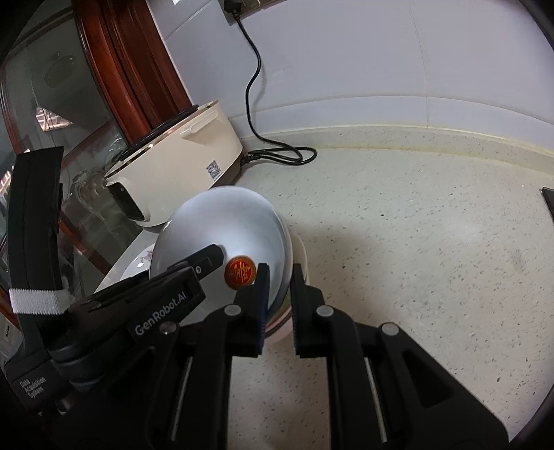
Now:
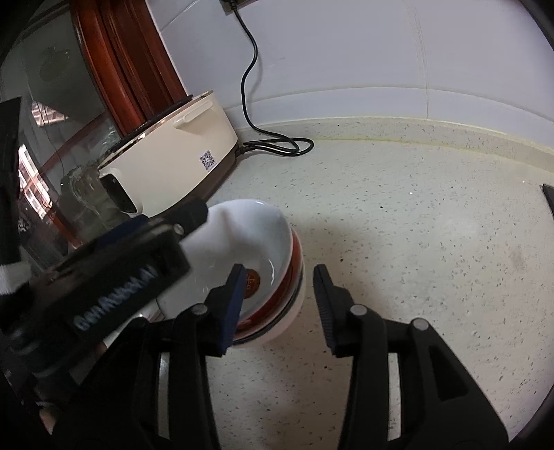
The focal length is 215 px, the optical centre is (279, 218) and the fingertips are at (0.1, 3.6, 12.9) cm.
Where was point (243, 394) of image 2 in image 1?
[250, 394]
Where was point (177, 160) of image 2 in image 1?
[184, 169]
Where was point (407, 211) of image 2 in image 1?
[407, 218]
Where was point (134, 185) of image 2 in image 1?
[142, 193]
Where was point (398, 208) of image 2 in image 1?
[399, 215]
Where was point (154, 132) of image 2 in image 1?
[161, 142]
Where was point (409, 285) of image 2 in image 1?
[408, 290]
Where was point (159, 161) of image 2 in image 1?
[166, 171]
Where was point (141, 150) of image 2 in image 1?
[148, 160]
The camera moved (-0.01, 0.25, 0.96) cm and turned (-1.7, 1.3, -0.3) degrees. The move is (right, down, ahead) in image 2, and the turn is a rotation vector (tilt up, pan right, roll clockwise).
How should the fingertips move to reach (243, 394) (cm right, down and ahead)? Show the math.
In image 1: (250, 394)
Lens distortion: too large to triangulate
Depth by eye: about 13.0 cm
Right of the camera: about -2.9 cm
Down from the camera: about 14.4 cm
Offset = (right, down, depth) - fingertips = (-2.9, 14.4, 13.0) - (0.1, 3.6, 12.9) = (-3.0, 10.8, 0.1) cm
Between the fingers? no
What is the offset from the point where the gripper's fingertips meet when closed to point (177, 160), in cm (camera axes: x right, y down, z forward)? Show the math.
In image 1: (184, 169)
Lens distortion: too large to triangulate
Depth by eye: about 28.7 cm
Right of the camera: about -15.3 cm
Down from the camera: about -8.8 cm
Offset = (right, down, depth) - fingertips = (-15.3, -8.8, 28.7) - (0.1, 3.6, 12.9) = (-15.4, -12.4, 15.8) cm
Between the fingers? no
